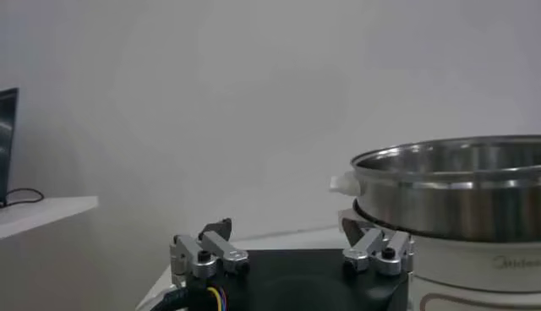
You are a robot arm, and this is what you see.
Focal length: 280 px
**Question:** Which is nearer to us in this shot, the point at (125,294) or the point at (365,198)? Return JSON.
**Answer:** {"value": "point at (365,198)"}

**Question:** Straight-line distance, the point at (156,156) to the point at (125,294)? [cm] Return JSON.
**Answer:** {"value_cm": 40.7}

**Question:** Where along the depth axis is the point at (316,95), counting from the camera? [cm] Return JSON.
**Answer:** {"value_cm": 70.3}

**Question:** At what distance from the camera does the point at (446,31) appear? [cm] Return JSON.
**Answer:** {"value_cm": 67.8}

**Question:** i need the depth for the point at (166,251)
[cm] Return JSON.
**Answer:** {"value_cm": 76.2}

